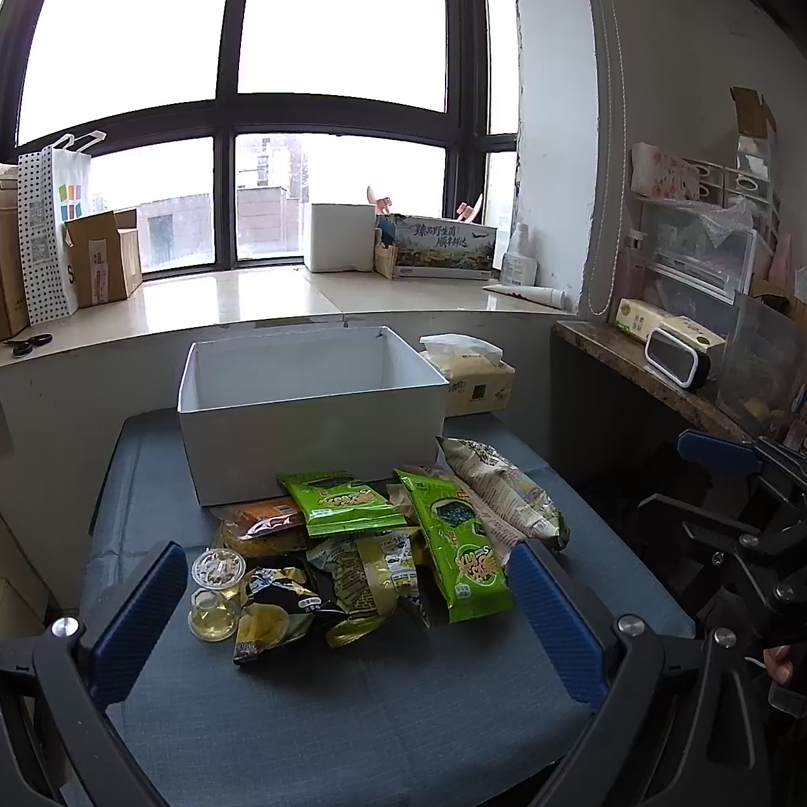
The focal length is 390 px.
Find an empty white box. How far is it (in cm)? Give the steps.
Location: (308, 416)
Opposite edges: (180, 426), (448, 383)
Apparent size = √((448 - 180)² + (426 - 383)²) = 271 px
Physical size ≈ 28.1 cm
Distance = focal length × physical size / apparent size = 390 × 28.1 / 271 = 40.4 cm
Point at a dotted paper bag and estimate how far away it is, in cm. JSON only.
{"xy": [51, 232], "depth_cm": 55.3}
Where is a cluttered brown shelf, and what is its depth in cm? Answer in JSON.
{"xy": [657, 378], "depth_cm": 50.7}
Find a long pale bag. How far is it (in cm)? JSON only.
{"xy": [498, 482], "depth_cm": 38.4}
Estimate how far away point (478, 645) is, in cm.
27.7
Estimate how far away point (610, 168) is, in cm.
55.2
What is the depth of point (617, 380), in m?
0.895
